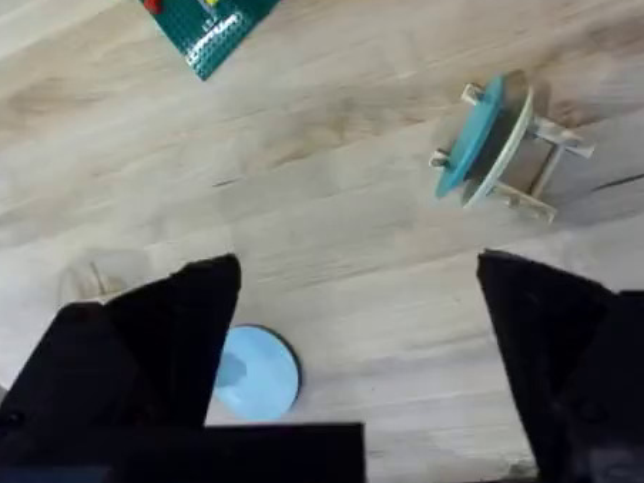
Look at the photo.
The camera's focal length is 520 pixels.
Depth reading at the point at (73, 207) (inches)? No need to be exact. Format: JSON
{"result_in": 27}
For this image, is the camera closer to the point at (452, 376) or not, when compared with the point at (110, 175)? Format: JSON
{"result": true}
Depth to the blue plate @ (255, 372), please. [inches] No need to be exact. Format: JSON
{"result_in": 24}
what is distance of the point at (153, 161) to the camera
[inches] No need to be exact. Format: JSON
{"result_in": 24}
